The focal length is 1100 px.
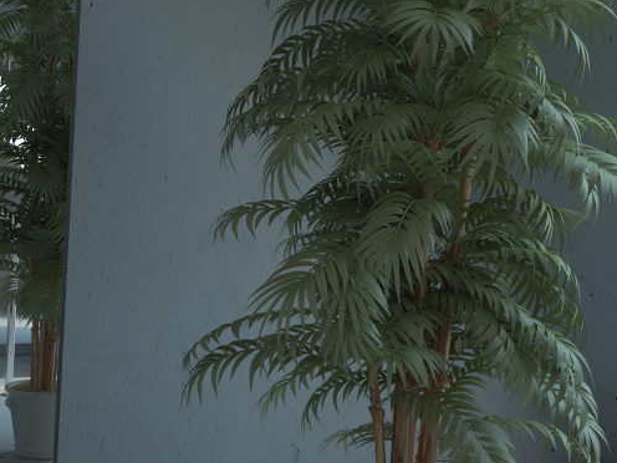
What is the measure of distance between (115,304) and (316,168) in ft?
2.59

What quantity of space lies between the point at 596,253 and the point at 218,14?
138 cm

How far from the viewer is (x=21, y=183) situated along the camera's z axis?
295 centimetres

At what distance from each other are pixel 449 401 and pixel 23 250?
1.32 meters

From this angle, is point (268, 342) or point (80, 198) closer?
point (268, 342)

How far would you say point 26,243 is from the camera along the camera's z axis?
9.74 ft

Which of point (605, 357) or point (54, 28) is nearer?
point (54, 28)

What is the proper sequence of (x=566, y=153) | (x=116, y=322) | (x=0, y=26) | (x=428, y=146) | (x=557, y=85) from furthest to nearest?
1. (x=116, y=322)
2. (x=0, y=26)
3. (x=557, y=85)
4. (x=428, y=146)
5. (x=566, y=153)

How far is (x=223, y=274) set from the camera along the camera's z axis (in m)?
3.31

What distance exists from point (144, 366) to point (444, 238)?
1.20 metres

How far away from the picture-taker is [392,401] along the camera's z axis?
7.34 feet

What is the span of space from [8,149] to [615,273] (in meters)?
1.88

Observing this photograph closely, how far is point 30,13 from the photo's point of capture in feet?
9.62

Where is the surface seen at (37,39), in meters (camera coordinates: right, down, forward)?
(-0.73, -0.52, 2.95)

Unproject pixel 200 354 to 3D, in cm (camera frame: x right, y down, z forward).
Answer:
(-32, 37, 329)

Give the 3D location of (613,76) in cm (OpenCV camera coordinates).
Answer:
(81, -41, 298)

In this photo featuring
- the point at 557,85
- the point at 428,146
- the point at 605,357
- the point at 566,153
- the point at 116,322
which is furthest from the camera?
the point at 605,357

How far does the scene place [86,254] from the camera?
3.05 m

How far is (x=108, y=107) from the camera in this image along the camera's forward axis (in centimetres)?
306

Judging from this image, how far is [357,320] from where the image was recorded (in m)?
1.97

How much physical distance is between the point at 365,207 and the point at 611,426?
202cm

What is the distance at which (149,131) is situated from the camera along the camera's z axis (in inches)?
124

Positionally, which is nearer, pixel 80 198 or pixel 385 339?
pixel 385 339
